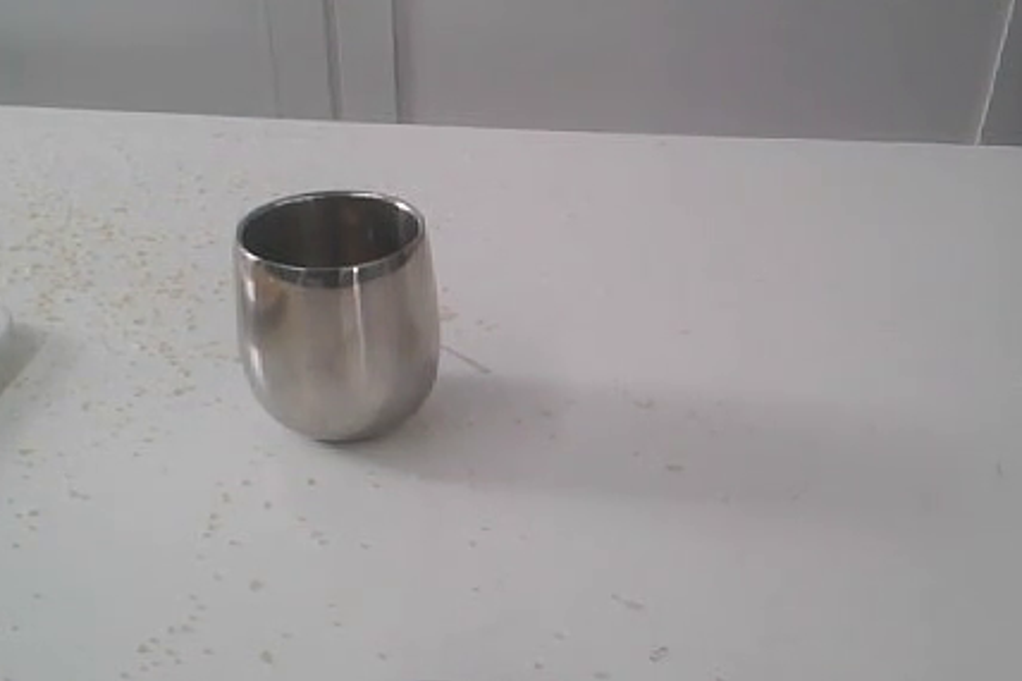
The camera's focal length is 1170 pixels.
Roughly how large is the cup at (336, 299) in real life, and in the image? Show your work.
Actual span ≈ 10.0 cm
Edge pixels: (336, 192), (336, 443)
Apparent span = 443 - 192 = 251 px
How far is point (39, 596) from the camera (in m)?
0.389
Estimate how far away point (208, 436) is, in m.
0.465
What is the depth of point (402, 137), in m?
0.733
